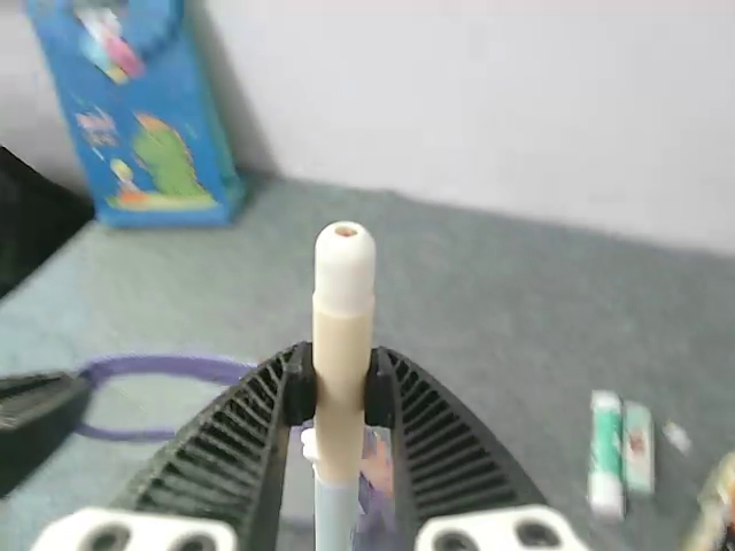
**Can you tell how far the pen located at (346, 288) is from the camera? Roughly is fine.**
The camera is 4 inches from the pen located at (346, 288).

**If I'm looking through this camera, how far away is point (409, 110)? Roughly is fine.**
About 21 inches from the camera.

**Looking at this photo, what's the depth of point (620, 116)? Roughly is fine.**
About 17 inches from the camera.

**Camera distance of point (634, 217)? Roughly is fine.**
Looks like 19 inches.

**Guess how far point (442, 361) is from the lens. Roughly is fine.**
About 18 inches from the camera.

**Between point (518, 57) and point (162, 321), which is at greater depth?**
It's point (162, 321).

